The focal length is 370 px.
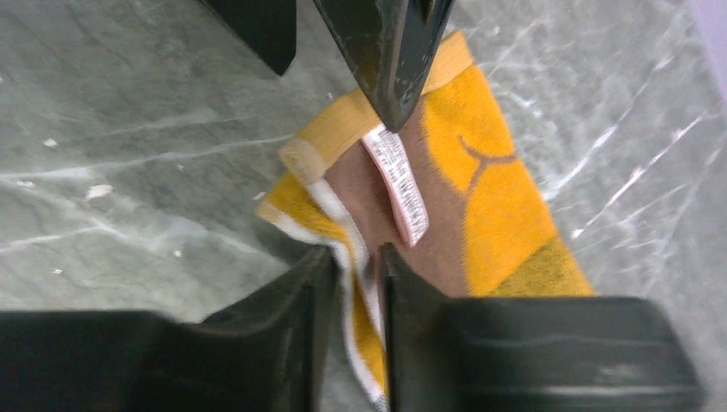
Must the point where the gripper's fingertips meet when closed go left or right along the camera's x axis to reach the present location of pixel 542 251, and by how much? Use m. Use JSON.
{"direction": "right", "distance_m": 0.096}

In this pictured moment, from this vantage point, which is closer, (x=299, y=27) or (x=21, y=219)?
(x=21, y=219)

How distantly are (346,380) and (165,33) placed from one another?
0.154 m

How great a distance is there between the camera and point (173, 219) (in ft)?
0.435

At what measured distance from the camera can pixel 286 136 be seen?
0.154 m

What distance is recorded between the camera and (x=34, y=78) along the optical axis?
118 millimetres

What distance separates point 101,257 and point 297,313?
0.083 metres

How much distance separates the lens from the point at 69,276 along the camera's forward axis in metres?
0.118

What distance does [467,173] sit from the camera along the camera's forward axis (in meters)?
0.180

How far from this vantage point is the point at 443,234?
0.172 meters

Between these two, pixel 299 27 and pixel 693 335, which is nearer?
pixel 299 27

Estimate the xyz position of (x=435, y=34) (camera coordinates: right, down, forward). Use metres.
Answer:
(0.019, -0.049, 0.108)

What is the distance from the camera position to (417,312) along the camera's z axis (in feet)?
0.245

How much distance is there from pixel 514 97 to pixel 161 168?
0.187 meters

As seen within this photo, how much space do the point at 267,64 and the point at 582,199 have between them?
206mm

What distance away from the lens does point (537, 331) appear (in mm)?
32

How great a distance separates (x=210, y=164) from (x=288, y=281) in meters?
0.066

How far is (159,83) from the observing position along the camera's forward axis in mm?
134

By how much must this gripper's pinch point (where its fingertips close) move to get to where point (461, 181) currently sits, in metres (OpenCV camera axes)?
(0.049, -0.029, 0.029)

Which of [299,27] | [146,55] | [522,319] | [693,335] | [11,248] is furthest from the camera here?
[693,335]

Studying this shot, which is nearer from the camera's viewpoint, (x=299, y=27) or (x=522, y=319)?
(x=522, y=319)

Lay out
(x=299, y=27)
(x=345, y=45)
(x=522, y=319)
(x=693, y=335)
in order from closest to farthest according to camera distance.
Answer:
(x=522, y=319) < (x=345, y=45) < (x=299, y=27) < (x=693, y=335)

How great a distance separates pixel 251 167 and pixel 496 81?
14.7 cm

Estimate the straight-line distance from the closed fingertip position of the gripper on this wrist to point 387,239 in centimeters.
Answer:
1.5

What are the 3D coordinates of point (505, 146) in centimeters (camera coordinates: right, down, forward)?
(6.9, -3.0, 19.1)

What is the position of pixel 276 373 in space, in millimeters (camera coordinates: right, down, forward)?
(-17, 30, 66)

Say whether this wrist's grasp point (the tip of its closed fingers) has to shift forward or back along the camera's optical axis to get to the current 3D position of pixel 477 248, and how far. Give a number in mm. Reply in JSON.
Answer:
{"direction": "forward", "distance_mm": 30}
